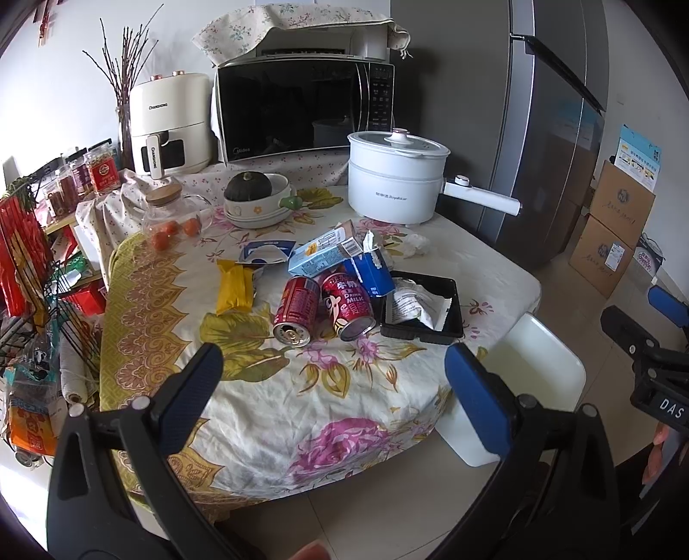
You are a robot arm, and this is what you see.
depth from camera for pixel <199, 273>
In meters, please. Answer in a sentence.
Pixel <199, 273> sits 0.441m from the camera.
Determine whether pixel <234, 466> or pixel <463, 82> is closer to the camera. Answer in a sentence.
Between pixel <234, 466> and pixel <463, 82>, the one more in the foreground is pixel <234, 466>.
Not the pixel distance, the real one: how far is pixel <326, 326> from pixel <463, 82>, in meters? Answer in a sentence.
The real-world distance between pixel <326, 326> and pixel <463, 82> is approximately 0.725m.
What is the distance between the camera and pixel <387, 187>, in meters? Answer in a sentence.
Pixel <387, 187> is at a depth of 0.514m.
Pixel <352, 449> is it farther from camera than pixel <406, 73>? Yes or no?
No.
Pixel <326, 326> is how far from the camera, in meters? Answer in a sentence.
The estimated depth of pixel <326, 326> from the camera is 0.365m.
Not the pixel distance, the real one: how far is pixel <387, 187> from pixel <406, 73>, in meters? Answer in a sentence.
The direct distance between pixel <387, 187> and pixel <406, 73> works out to 0.590m.
